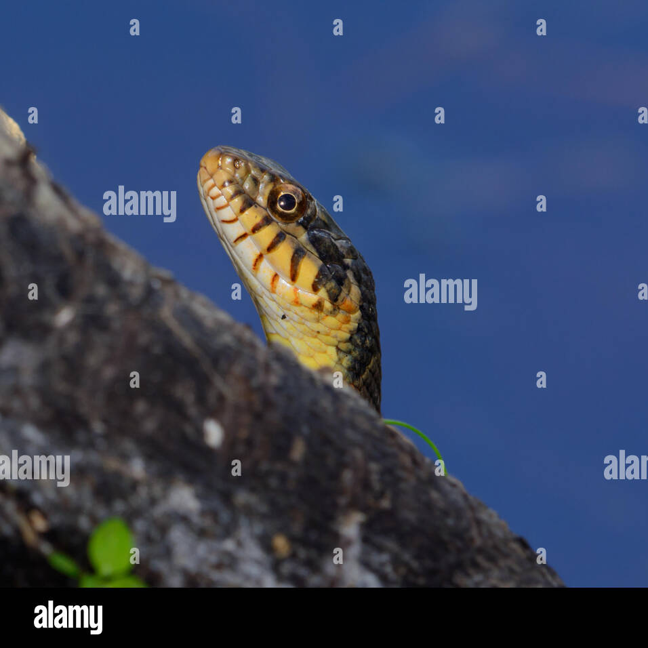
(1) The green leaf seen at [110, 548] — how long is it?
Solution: 0.012 m.
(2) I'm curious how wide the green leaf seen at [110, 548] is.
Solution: 0.008 m.
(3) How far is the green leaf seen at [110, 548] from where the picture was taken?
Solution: 0.231 m.
